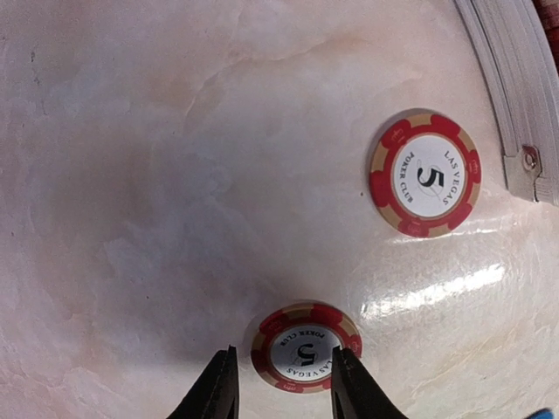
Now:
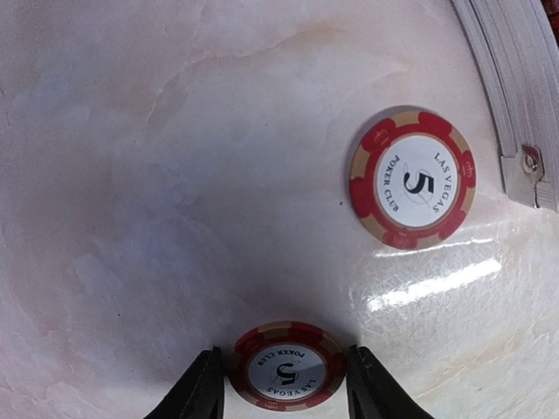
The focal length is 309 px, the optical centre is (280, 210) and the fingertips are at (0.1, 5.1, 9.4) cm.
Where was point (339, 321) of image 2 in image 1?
[356, 304]
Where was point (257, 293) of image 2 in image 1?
[282, 276]
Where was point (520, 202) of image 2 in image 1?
[521, 197]
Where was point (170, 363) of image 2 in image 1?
[194, 345]
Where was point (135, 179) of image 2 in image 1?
[173, 167]
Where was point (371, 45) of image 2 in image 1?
[390, 54]
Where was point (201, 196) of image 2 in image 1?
[235, 184]
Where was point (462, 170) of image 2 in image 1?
[469, 167]
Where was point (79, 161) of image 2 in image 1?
[117, 149]
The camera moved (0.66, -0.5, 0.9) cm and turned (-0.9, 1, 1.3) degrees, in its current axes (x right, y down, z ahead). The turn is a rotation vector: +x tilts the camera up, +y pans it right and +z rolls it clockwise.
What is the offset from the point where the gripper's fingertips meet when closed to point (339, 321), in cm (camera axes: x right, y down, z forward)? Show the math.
In image 1: (356, 304)
Lens distortion: small
Without the rotation = (356, 304) rotated by (0.9, -1, -1.3) degrees = (352, 297)
Shift in y = 297 - 321 = -24 px
Pixels from centre = 297 - 210 = 87 px
Depth = (focal length * move down - pixels from centre * move ahead) / shift = (309 * (-0.5) - 87 * 0.9) / (-24) = (-154.5 - 78.3) / (-24) = -232.8 / (-24) = 9.7 cm
Right of the camera: about 2.0 cm
Down from the camera: about 3.7 cm
Offset = (right, down, depth) - fingertips = (2.0, 3.7, 9.7) - (0.1, 5.1, 9.4) = (1.9, -1.4, 0.3) cm
Between the fingers? maybe
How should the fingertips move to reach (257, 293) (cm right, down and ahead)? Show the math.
In image 1: (282, 276)
Lens distortion: small
Without the rotation = (282, 276) rotated by (0.9, -1, -1.3) degrees = (278, 271)
Shift in y = 271 - 293 = -22 px
Pixels from centre = 271 - 210 = 61 px
Depth = (focal length * move down - pixels from centre * move ahead) / shift = (309 * (-0.5) - 61 * 0.9) / (-22) = (-154.5 - 54.9) / (-22) = -209.4 / (-22) = 9.5 cm
Right of the camera = (x - centre x) * depth / focal length = (257 - 280) * 9.5 / 309 = -0.7 cm
Down from the camera = (y - centre y) * depth / focal length = (293 - 210) * 9.5 / 309 = 2.6 cm
Offset = (right, down, depth) - fingertips = (-0.7, 2.6, 9.5) - (0.1, 5.1, 9.4) = (-0.8, -2.5, 0.1) cm
Between the fingers? no
